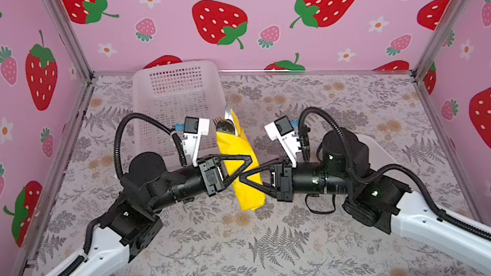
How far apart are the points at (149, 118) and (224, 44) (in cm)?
62.4
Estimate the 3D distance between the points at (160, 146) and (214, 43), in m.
0.392
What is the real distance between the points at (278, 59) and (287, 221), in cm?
58.3
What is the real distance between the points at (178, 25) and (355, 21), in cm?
57.5
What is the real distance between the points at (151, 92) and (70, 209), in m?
0.420
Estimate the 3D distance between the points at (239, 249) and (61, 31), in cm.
84.3
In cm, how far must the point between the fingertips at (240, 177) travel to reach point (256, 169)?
3.6
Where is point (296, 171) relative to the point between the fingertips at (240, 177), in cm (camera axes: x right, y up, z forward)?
9.9, 2.0, -4.3
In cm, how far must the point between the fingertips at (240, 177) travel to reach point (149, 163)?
18.4
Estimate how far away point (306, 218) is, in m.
0.909
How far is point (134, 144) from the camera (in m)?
0.931
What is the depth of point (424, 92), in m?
1.255
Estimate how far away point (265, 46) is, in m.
1.204
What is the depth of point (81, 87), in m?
1.265
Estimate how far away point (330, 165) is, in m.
0.571
